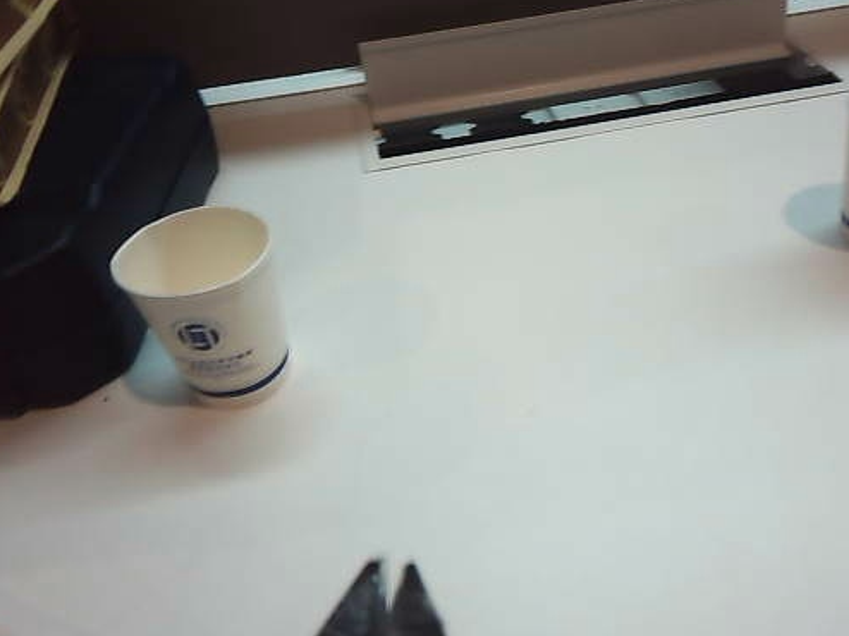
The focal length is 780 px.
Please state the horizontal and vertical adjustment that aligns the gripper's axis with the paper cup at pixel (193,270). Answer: left by 5.2in / down by 4.3in
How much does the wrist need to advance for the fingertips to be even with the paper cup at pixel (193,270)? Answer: 11.3in
